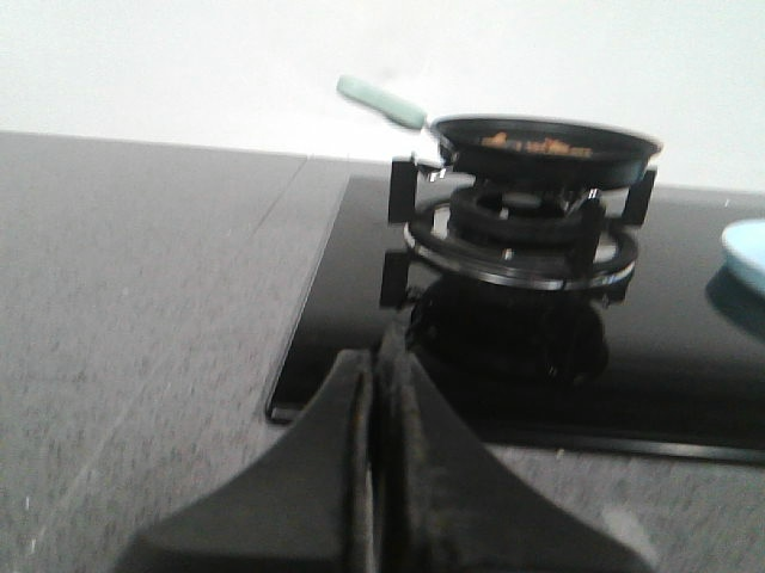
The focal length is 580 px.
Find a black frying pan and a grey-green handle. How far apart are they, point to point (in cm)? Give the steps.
Black frying pan: at (614, 161), depth ≈ 36.6 cm
Grey-green handle: at (402, 112), depth ≈ 38.5 cm
Difference in the image plane ≈ 13.6 cm
Depth difference = 38.5 - 36.6 = 1.9 cm
Straight-line distance = sqrt(difference in the image plane^2 + depth difference^2) = sqrt(13.6^2 + 1.9^2) = 13.7 cm
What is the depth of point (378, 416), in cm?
10.8
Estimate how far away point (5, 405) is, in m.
0.25
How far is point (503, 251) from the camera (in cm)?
41.3
